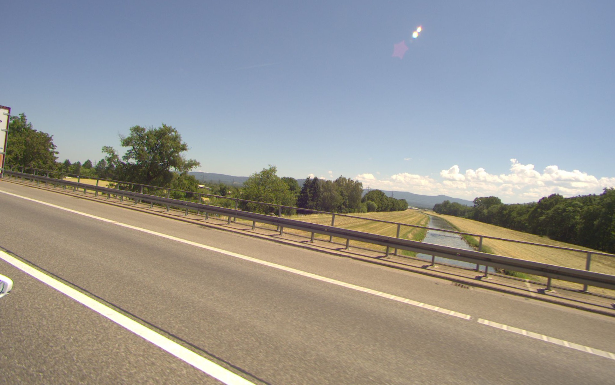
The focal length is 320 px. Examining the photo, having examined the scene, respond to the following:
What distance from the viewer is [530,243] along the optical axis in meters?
8.55

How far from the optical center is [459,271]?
8645 mm

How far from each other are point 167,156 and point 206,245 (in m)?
54.1

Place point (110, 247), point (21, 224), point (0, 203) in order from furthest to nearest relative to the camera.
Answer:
point (0, 203)
point (21, 224)
point (110, 247)

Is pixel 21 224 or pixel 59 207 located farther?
pixel 59 207

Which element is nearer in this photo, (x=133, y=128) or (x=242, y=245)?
(x=242, y=245)

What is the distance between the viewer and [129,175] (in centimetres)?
5653

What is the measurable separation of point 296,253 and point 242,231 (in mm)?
3451

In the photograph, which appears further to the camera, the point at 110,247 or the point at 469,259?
the point at 469,259

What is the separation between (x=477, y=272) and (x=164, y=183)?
5918 centimetres

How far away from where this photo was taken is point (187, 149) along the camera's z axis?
5963cm

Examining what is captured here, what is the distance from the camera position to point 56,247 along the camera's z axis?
616 cm

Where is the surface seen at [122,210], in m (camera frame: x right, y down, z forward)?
(-8.56, 0.42, 14.49)

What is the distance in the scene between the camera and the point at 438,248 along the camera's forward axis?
28.2 feet

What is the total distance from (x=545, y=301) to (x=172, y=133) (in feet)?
206

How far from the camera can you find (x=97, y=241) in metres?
7.32

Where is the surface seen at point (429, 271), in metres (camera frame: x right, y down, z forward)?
(3.18, 1.79, 8.37)

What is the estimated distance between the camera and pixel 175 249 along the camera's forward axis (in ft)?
24.8

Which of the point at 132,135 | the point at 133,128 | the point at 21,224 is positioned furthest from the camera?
the point at 132,135

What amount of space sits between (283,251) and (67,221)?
6.63m

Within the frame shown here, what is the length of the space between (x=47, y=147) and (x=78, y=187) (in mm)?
32878

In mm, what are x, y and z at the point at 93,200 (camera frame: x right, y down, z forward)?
(-11562, -64, 16950)

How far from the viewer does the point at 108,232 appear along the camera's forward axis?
27.8 ft
